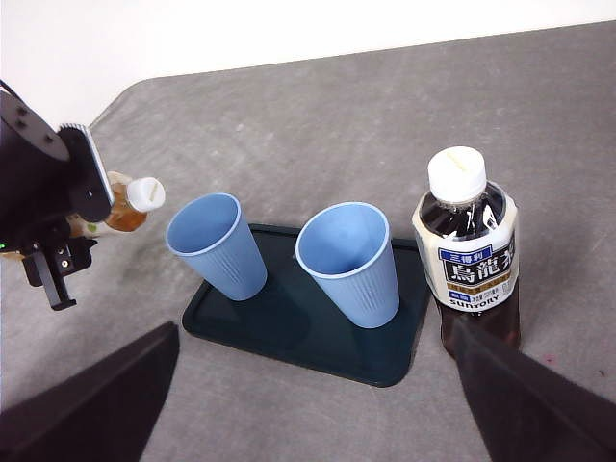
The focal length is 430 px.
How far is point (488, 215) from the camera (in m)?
0.249
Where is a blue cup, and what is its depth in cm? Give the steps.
Pixel: (208, 233)
Edges: (193, 200), (234, 300)
Apparent size = sqrt((234 - 193)**2 + (300 - 200)**2) = 108 px
Actual size ~ 11.9 cm
Distance from the camera = focal length * actual size / apparent size = 430 * 11.9 / 108 = 47.4 cm
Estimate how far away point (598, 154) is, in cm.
47.0
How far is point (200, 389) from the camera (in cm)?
43.9
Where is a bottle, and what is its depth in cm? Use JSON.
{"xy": [465, 220], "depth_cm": 24.9}
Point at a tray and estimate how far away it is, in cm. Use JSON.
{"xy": [292, 324], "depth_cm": 45.0}
